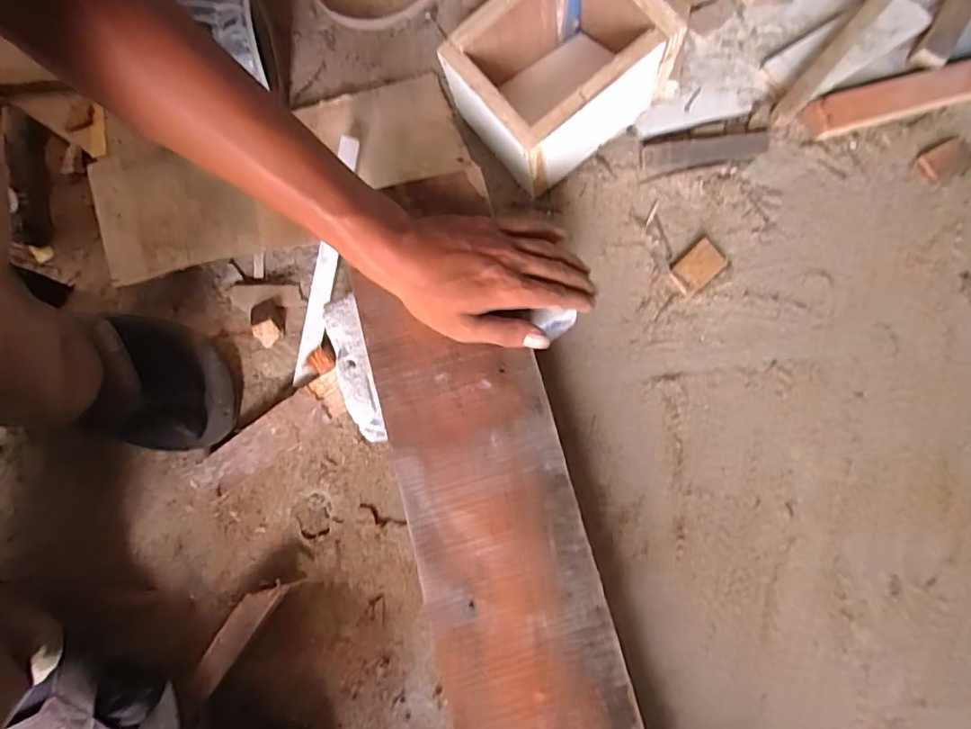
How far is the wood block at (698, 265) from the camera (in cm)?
49.8
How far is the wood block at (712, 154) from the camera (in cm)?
51.4
